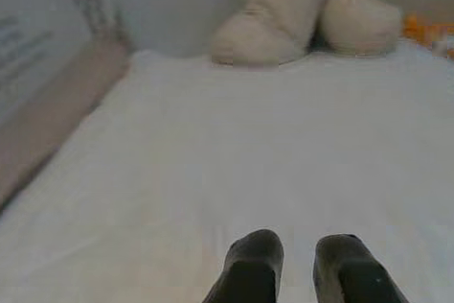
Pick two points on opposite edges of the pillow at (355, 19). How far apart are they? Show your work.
True size ≈ 18.9 cm
Opposite edges: (325, 4), (397, 40)
Size in the image = √((397 - 325)² + (40 - 4)²) = 80 px
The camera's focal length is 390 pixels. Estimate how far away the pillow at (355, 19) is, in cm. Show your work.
Depth = focal length × true size / size in the image = 390 × 18.9 / 80 = 92.1 cm
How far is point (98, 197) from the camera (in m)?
0.466
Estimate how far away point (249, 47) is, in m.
0.857
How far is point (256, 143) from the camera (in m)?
0.564
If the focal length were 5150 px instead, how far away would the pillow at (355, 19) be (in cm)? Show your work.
Depth = focal length × true size / size in the image = 5150 × 18.9 / 80 = 1216.7 cm
